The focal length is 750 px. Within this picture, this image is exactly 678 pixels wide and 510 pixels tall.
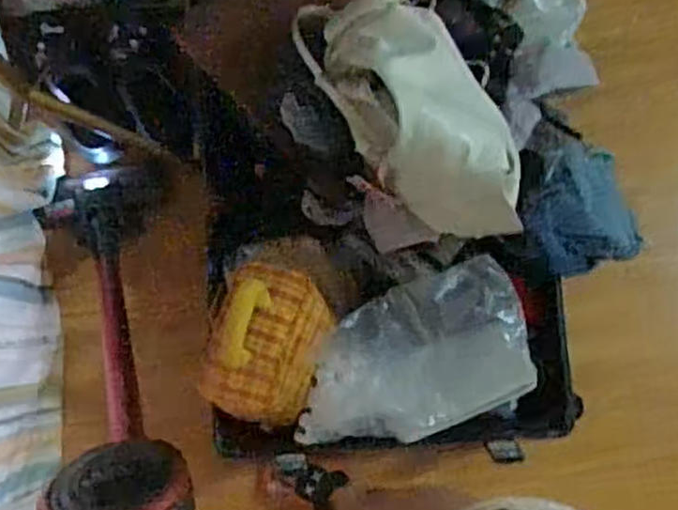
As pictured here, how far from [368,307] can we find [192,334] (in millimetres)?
333

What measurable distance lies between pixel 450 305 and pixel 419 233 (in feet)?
0.37

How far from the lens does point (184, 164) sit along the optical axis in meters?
1.26

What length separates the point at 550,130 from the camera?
1.15m

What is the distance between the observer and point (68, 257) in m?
1.26

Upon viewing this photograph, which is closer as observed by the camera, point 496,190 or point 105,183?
point 496,190

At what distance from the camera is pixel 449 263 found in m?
1.08

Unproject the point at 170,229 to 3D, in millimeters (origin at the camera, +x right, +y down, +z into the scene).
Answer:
(-290, -43, 1273)

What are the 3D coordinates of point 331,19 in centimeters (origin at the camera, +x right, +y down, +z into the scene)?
(-1.1, -32.1, 103.7)

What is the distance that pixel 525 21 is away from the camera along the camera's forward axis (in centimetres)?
115.4

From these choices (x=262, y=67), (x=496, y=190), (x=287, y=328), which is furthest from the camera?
(x=262, y=67)

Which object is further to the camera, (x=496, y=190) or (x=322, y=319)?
(x=322, y=319)

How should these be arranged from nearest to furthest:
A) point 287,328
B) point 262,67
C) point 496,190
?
point 496,190, point 287,328, point 262,67

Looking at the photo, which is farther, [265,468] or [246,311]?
[265,468]

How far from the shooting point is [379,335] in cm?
108.4

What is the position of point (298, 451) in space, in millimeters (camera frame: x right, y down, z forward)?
(-66, 321, 1211)

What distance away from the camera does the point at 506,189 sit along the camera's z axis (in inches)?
38.64

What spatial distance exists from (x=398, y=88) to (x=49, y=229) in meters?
0.65

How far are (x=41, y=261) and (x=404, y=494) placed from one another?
702 mm

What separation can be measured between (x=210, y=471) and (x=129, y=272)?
365 mm

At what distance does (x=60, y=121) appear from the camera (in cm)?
124.0

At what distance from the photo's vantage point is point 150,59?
124.8cm

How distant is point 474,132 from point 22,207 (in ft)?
2.22
